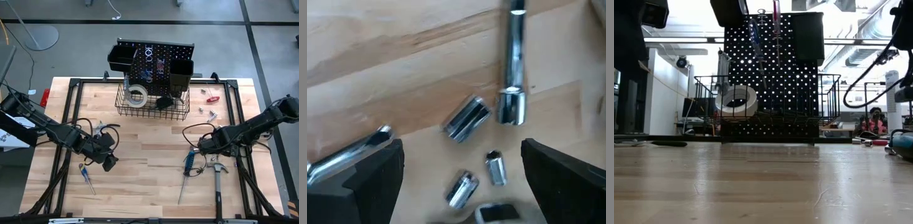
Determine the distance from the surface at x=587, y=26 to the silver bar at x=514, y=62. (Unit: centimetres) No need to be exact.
5
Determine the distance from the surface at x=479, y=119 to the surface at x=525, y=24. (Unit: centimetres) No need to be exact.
6
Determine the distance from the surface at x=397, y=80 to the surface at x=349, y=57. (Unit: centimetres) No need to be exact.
3
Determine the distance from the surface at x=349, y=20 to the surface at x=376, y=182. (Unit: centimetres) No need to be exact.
8
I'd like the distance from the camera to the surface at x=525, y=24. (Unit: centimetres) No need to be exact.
11
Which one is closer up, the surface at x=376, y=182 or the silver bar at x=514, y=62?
surface at x=376, y=182
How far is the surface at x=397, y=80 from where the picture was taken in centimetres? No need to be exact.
11
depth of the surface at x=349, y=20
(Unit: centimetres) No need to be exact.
10
